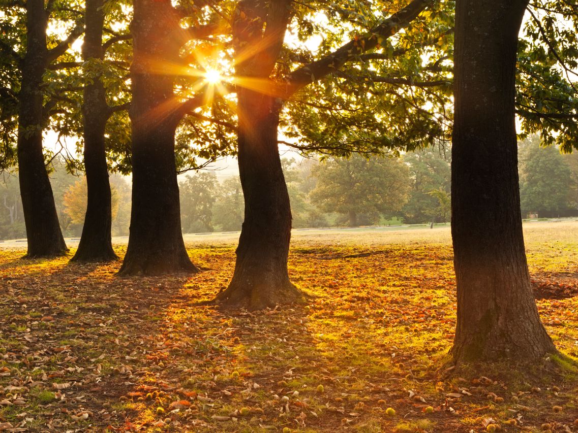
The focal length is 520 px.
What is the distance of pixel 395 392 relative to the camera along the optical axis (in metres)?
5.10

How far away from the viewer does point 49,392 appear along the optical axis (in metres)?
4.95

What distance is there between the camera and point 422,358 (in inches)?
241

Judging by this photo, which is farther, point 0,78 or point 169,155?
point 0,78

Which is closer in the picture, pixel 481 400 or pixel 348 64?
pixel 481 400

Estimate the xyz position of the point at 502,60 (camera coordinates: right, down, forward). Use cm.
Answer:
(208, -152, 509)

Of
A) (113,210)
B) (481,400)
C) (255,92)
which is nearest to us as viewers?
(481,400)

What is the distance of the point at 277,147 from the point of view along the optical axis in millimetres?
9560

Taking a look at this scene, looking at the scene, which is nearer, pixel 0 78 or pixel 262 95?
pixel 262 95

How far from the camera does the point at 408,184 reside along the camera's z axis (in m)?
67.2

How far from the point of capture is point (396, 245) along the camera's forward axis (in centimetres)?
2537

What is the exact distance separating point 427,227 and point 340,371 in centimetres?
5800

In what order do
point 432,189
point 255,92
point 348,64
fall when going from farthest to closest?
point 432,189 > point 348,64 > point 255,92

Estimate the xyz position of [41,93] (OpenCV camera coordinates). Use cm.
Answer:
(-750, -373, 1555)

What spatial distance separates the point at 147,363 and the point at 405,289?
6.55m

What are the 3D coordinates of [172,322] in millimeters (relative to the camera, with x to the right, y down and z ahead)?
(-1818, 1651, 8013)

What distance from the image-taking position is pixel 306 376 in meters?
5.58

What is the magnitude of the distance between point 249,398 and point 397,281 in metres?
7.86

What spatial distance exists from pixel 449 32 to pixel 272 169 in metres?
4.75

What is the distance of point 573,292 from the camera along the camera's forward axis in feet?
33.1

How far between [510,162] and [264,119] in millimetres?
4995

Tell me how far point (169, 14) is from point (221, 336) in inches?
341

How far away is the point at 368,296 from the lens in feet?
33.4
